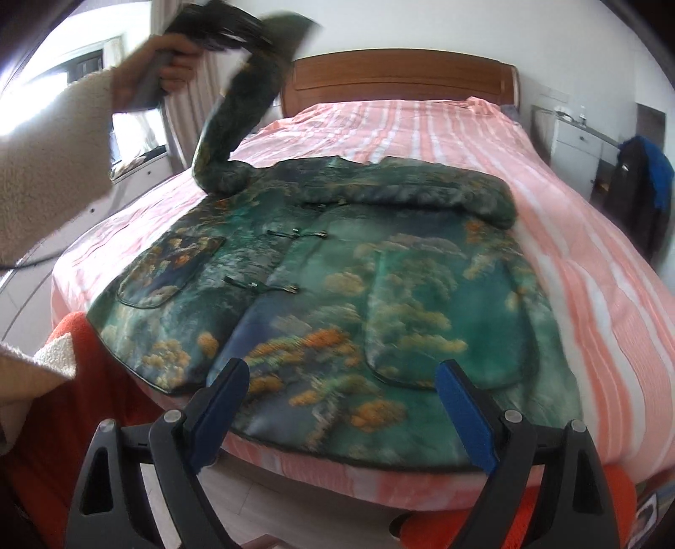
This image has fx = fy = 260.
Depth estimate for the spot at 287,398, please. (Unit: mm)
That's 157 mm.

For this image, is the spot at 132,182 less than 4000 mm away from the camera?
yes

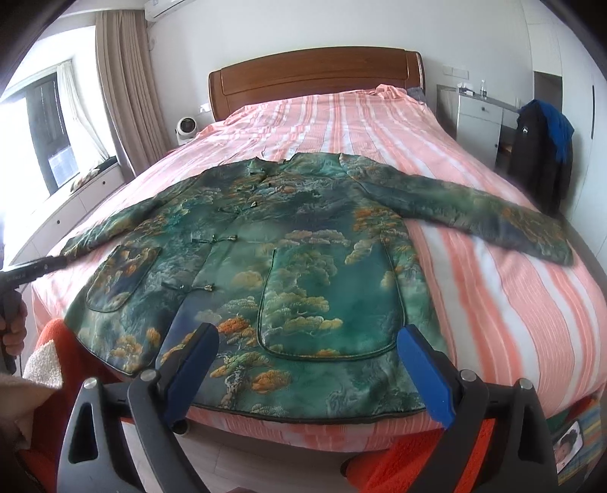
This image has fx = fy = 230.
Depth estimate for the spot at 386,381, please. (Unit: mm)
That's 156 mm.

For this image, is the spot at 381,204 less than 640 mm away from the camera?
yes

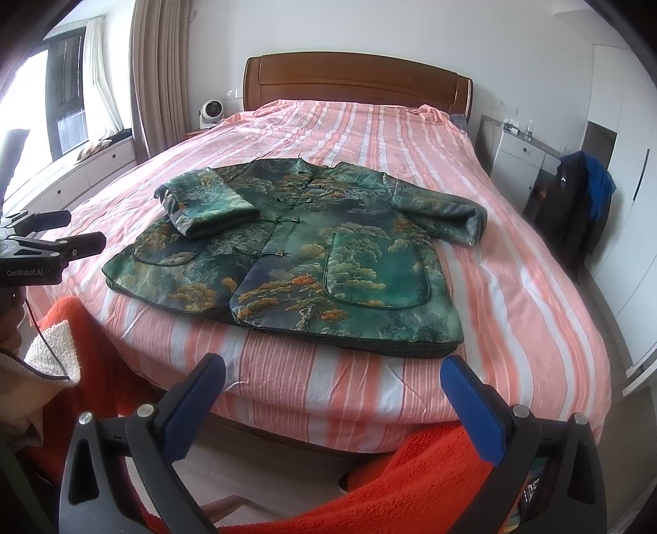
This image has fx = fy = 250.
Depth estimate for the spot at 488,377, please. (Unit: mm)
That's 260 mm.

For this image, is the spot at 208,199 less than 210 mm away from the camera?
no

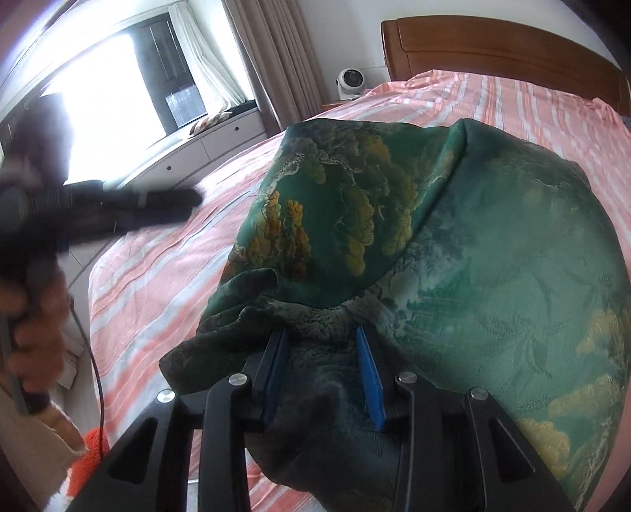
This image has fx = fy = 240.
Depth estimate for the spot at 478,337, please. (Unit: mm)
That's 85 mm.

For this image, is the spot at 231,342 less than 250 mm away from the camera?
yes

